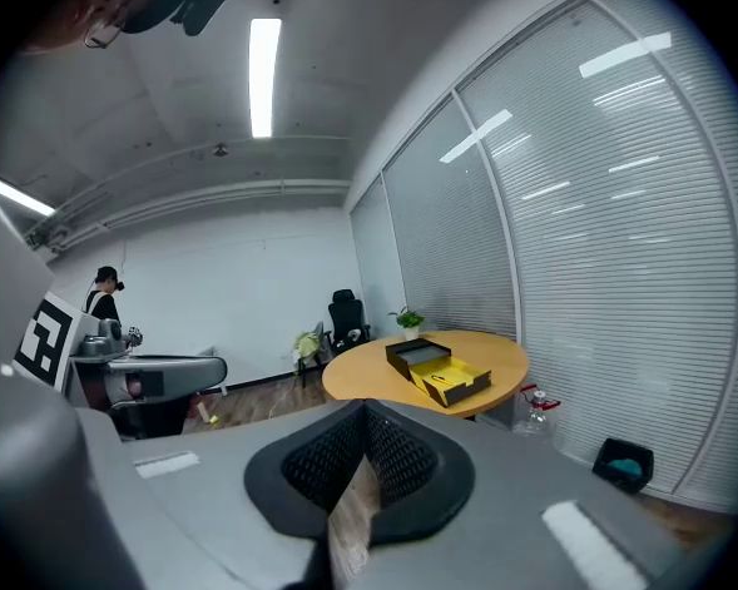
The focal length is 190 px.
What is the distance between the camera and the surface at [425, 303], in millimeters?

1627

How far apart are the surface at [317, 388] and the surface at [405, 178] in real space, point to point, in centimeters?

248.5

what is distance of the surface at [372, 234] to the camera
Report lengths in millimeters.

2301

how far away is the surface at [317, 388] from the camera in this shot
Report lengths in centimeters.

213.8

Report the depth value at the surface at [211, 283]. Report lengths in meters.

2.231

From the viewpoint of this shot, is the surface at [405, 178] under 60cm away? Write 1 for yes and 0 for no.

0

